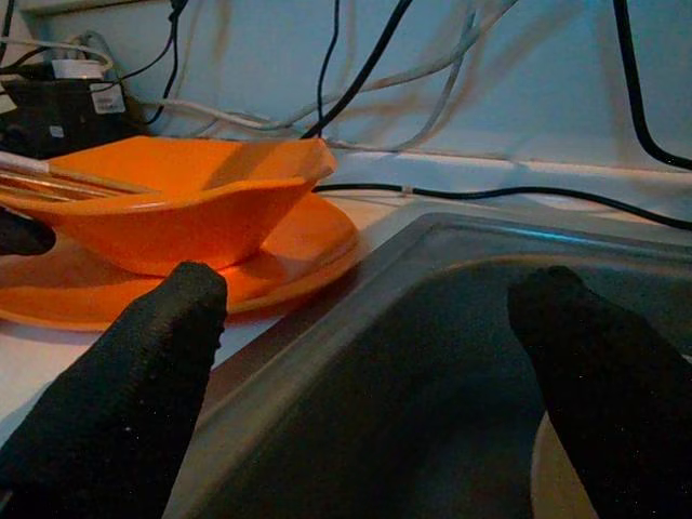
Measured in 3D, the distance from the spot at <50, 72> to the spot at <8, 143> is 95 millimeters.
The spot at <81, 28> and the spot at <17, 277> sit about 510 millimeters from each other.
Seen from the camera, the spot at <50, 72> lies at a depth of 506 millimeters.
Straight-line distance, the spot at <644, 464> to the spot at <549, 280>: 37 millimeters.
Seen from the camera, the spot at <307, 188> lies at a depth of 218 millimeters.
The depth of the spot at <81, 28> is 587 millimeters.
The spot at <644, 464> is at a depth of 62 millimeters.
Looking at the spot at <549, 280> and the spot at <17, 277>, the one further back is the spot at <17, 277>.
